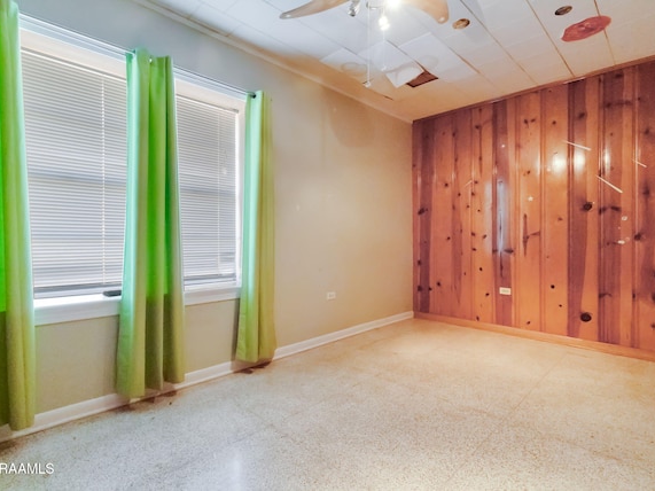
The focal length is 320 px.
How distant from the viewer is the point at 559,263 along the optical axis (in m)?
3.57

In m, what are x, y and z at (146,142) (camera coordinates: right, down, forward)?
(-1.20, -0.68, 2.10)

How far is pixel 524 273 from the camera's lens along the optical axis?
380 centimetres

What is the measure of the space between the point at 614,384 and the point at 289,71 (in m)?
3.85

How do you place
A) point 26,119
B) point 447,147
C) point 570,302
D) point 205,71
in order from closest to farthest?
1. point 26,119
2. point 205,71
3. point 570,302
4. point 447,147

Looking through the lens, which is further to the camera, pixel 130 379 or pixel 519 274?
pixel 519 274

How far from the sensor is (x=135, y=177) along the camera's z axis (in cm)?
208

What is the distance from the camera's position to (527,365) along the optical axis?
2947 mm

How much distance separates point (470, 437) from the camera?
185 centimetres

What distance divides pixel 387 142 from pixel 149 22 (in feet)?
9.49

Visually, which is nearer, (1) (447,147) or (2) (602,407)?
(2) (602,407)

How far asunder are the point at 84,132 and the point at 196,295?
1350mm

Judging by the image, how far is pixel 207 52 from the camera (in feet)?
8.42

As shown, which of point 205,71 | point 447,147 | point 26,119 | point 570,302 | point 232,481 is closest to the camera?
point 232,481

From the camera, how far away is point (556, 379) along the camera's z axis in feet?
8.73

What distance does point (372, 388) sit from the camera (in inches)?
96.6

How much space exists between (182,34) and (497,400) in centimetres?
353

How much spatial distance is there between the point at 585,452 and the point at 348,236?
8.57 feet

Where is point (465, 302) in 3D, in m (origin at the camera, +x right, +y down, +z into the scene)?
(1.79, 0.74, 4.25)

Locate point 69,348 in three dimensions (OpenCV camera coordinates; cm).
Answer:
(-162, 64, 197)

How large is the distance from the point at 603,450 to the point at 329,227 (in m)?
2.64

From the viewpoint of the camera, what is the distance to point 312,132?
334 centimetres

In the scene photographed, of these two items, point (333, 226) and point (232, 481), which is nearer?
point (232, 481)
